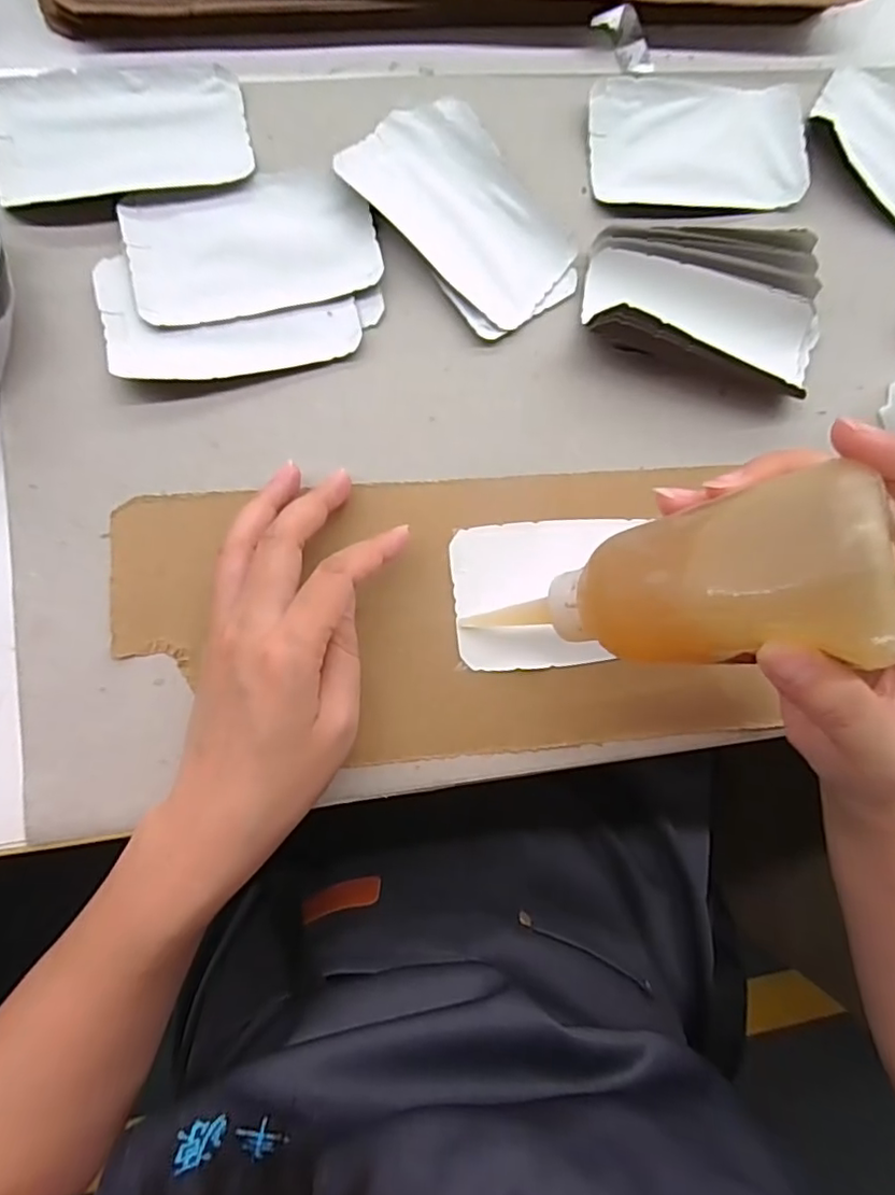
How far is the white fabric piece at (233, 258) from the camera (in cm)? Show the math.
Endpoints: (129, 275), (374, 225)
Physical span ≈ 12.2 cm
Span in pixels = √((374 - 129)² + (275 - 225)²) = 250 px
Focal length ≈ 620 px
Depth = focal length × physical span / span in pixels = 620 × 12.2 / 250 = 30.3 cm
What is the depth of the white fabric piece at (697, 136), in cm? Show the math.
Endpoints: (587, 140), (807, 148)
Physical span ≈ 11.9 cm
Span in pixels = √((807 - 587)² + (148 - 140)²) = 220 px
Depth = focal length × physical span / span in pixels = 620 × 11.9 / 220 = 33.5 cm
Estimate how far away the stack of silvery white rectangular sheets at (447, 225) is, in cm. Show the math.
Endpoints: (387, 115), (539, 314)
Physical span ≈ 12.7 cm
Span in pixels = √((539 - 387)² + (314 - 115)²) = 250 px
Depth = focal length × physical span / span in pixels = 620 × 12.7 / 250 = 31.5 cm
